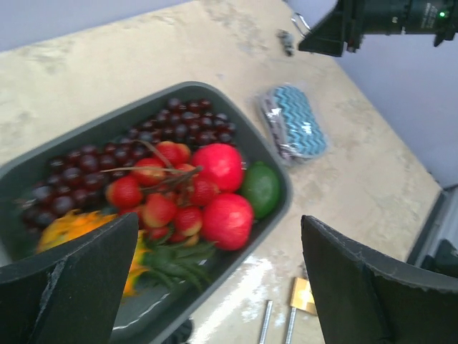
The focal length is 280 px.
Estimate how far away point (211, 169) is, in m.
0.381
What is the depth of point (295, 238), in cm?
47.9
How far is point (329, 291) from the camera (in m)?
0.104
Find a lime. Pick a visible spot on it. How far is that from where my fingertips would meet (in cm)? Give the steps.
Where the fingertips would meet: pixel (218, 220), depth ≈ 14.8 cm
Lime: pixel (260, 189), depth ≈ 41.2 cm
Ahead = object depth − fingertip depth = 41.2 − 14.8 = 26.4 cm
Right of the fingertips ≈ 4.7 cm
Down from the fingertips ≈ -0.2 cm
Total distance = √(ahead² + right² + down²) = √(26.4² + 4.7² + (-0.2)²) = 26.8 cm
